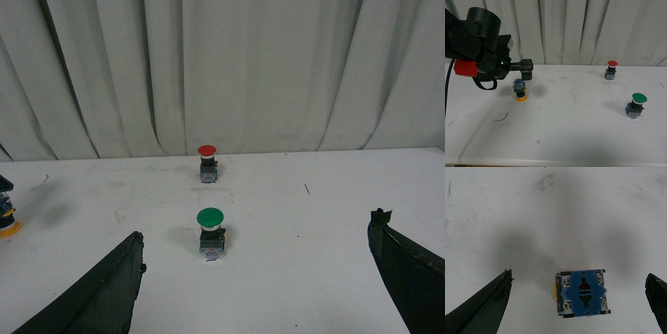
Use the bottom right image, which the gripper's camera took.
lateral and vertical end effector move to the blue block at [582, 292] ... Right: 0.5 cm and down: 1.8 cm.
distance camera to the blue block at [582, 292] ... 11.0 cm.
